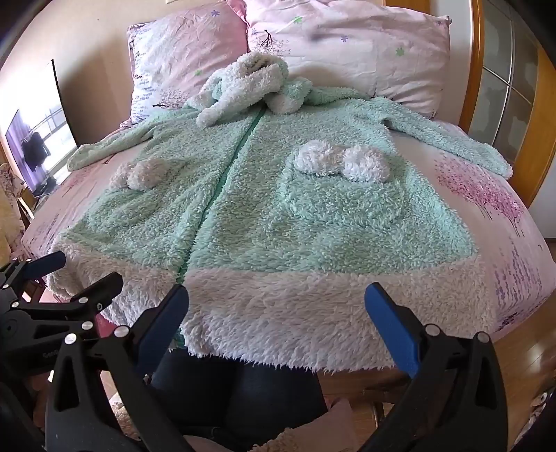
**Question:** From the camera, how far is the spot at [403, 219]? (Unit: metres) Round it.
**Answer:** 0.16 metres from the camera.

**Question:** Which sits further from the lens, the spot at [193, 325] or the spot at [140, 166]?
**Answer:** the spot at [140, 166]

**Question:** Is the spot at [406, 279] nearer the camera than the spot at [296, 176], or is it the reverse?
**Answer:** The closer one is the spot at [406, 279].

